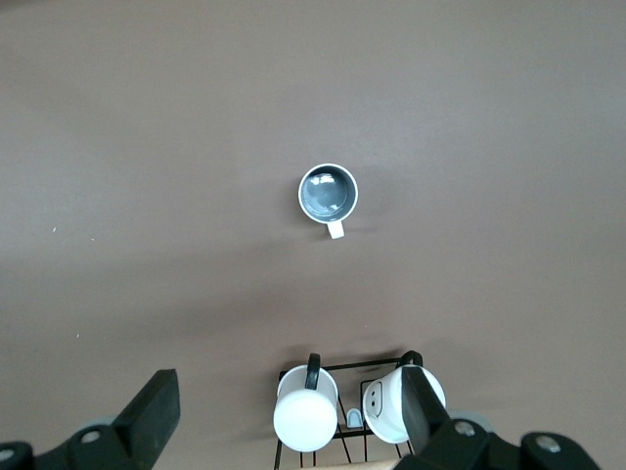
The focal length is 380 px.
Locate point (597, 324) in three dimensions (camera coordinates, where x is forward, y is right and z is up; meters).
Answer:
(0.635, 0.477, -0.149)

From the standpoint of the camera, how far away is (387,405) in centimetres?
52.3

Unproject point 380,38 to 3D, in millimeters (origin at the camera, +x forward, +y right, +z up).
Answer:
(577, 100, 303)

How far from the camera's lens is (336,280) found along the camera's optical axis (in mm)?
630

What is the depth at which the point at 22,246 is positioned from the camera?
2.052 feet

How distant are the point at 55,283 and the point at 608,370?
3.141 ft

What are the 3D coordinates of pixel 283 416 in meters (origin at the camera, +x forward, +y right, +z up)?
(0.507, -0.044, -0.242)

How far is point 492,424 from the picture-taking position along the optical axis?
66.2cm

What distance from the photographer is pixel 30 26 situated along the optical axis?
1.901 feet

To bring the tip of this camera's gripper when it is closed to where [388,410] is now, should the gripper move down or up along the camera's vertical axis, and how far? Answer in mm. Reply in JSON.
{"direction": "down", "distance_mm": 181}

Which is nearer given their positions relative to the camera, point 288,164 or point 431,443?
point 431,443

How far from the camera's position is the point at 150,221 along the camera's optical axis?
2.031 ft

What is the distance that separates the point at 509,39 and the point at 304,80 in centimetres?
32.0

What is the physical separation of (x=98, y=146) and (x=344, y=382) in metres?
0.56

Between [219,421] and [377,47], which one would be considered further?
[219,421]

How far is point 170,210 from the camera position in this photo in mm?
616

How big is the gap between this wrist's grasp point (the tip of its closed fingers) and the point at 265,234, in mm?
467

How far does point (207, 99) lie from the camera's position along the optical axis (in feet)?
1.94

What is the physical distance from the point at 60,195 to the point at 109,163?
0.10 metres

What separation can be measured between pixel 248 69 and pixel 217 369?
499 millimetres

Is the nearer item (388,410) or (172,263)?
(388,410)

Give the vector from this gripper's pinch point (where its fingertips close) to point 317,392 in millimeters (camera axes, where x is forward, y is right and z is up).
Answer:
(351, 13, -152)

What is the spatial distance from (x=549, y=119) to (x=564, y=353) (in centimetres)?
39.3

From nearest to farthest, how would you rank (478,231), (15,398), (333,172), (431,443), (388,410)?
1. (431,443)
2. (388,410)
3. (333,172)
4. (478,231)
5. (15,398)

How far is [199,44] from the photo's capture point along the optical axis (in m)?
0.58

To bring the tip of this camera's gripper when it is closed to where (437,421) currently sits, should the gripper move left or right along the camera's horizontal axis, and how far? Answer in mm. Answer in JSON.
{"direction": "right", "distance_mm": 47}

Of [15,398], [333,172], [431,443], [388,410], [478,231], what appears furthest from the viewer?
[15,398]
